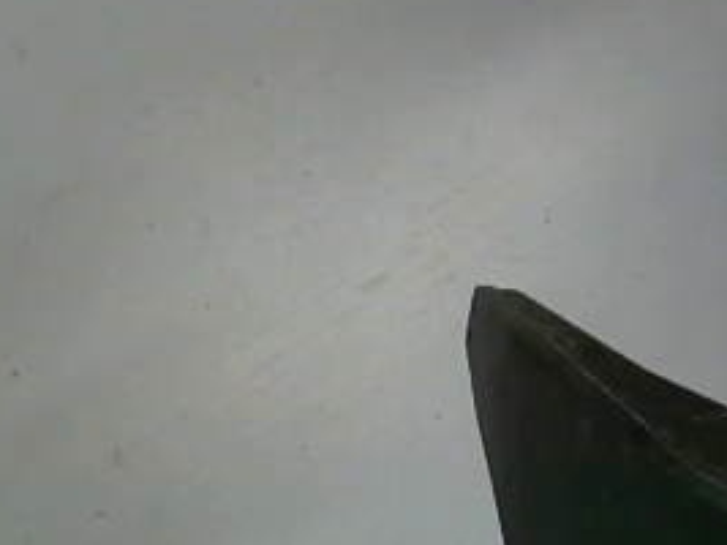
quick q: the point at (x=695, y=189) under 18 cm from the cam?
No.
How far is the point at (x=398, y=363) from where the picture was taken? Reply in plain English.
Measured from the camera, the point at (x=398, y=363) is 36.0 cm away.
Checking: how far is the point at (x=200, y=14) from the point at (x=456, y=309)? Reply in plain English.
Taking depth into account, the point at (x=200, y=14) and the point at (x=456, y=309) are 14.0 cm apart.
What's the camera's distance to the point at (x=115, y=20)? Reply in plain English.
The estimated depth of the point at (x=115, y=20) from the camera is 38.1 cm.
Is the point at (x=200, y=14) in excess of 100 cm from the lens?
No.
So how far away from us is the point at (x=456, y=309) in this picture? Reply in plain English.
The distance from the camera to the point at (x=456, y=309) is 36.5 cm.
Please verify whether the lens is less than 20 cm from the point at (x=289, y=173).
No.
